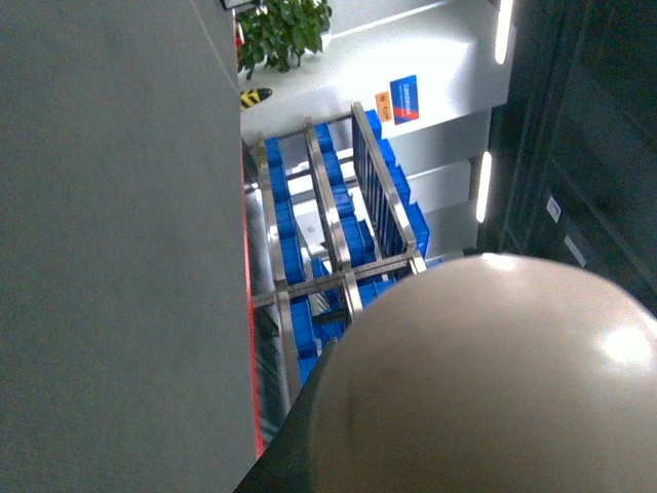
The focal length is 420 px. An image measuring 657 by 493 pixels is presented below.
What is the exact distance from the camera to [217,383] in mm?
595

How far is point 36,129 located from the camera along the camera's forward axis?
34.4cm

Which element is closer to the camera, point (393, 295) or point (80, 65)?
point (393, 295)

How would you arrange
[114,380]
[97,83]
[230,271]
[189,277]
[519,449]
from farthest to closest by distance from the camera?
1. [230,271]
2. [189,277]
3. [97,83]
4. [114,380]
5. [519,449]

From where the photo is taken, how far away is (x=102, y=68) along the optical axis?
1.574ft

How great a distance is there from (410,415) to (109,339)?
377mm

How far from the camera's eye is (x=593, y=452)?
0.06 m

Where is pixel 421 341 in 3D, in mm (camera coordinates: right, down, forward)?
(15, 15, 75)

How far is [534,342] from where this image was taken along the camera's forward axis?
0.07 m

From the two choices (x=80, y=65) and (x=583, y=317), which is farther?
(x=80, y=65)

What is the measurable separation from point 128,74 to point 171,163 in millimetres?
131

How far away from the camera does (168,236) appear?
21.78 inches

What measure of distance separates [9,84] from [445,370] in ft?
1.35

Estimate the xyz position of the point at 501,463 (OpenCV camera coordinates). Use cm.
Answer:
(2.4, 3.1, 6.2)

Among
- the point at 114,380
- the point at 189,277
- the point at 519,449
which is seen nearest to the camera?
the point at 519,449

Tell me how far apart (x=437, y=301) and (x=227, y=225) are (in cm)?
79.7

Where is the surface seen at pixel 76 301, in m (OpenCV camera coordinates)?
(-0.219, 0.036, 0.341)

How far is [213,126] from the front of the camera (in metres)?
0.89

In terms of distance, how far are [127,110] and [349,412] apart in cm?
56.3

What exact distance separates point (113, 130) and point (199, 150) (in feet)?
0.98

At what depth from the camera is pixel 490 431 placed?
64 millimetres

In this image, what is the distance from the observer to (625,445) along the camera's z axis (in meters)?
0.06

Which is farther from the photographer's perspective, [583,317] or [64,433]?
[64,433]
